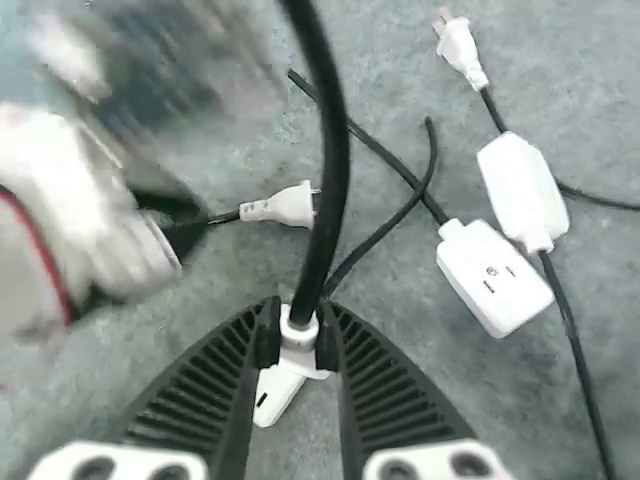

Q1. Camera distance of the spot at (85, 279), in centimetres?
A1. I'd say 12.2 cm.

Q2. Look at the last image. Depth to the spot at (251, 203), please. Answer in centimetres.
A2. 23.8 cm from the camera.

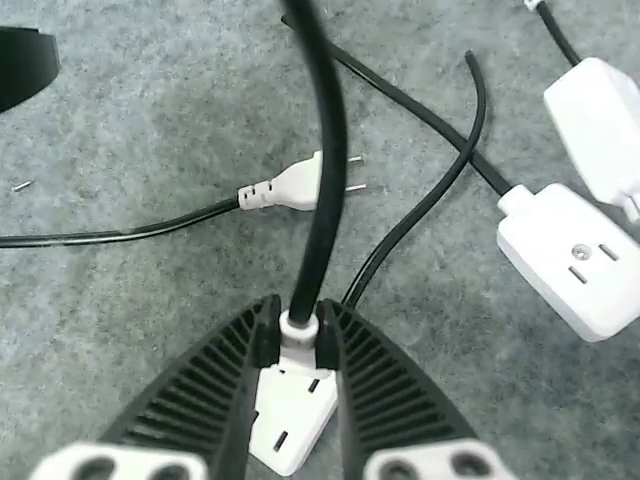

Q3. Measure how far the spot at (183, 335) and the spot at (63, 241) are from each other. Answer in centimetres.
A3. My estimate is 7.7 cm.

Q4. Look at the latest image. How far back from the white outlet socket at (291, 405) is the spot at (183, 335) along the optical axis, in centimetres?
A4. Roughly 3.4 cm farther from the camera.

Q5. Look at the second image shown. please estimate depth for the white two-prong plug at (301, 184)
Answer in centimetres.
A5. It's 18.1 cm away.

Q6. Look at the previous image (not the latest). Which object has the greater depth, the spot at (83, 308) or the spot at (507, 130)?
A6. The more distant is the spot at (507, 130).

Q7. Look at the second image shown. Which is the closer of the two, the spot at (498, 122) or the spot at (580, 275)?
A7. The spot at (580, 275) is closer to the camera.

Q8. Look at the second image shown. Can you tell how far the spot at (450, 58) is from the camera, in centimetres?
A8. Somewhere near 19.7 cm.

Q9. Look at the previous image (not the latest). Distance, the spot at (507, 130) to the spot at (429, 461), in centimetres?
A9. Roughly 21.1 cm.

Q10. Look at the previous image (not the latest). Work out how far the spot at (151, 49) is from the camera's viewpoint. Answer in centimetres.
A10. I'd say 10.1 cm.

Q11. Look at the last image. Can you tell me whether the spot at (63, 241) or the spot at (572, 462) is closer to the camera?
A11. The spot at (572, 462) is nearer.

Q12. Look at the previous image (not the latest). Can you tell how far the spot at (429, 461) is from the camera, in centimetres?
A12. That's 7.4 cm.

